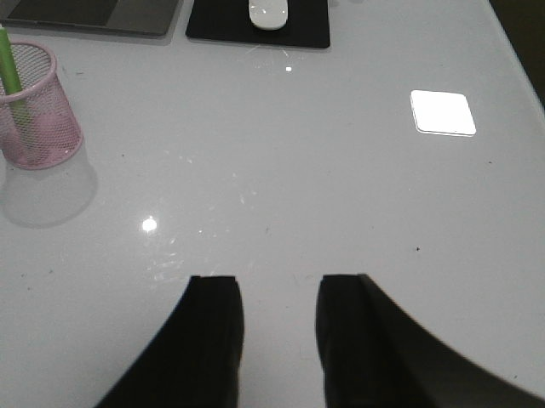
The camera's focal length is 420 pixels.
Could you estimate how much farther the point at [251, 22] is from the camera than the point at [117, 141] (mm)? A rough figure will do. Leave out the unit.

154

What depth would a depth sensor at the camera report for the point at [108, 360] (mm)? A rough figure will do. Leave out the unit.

340

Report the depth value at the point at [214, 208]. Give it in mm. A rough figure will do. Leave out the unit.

433

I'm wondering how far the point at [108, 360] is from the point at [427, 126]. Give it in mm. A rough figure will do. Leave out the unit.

434

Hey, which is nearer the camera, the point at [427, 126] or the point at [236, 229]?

point at [236, 229]

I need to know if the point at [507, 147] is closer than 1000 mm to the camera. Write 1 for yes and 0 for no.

1

